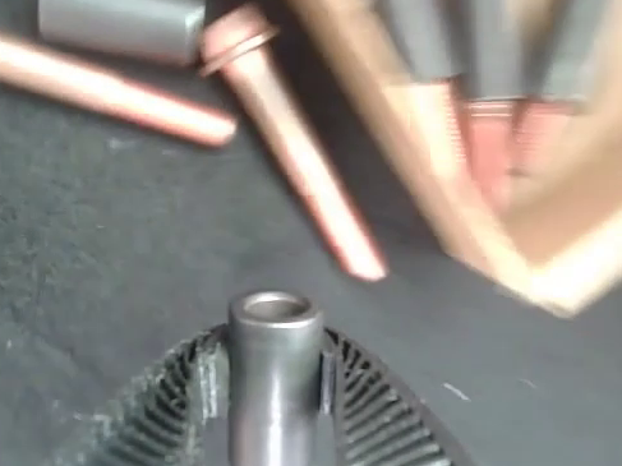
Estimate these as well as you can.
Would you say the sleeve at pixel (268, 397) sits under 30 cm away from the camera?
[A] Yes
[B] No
[A]

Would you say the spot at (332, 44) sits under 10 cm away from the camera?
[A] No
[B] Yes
[A]

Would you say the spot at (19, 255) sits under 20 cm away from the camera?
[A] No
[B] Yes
[B]

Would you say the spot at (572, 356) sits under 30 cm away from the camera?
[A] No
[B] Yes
[B]

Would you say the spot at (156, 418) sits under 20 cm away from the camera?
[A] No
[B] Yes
[B]

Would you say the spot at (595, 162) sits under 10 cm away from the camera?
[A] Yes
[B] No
[B]

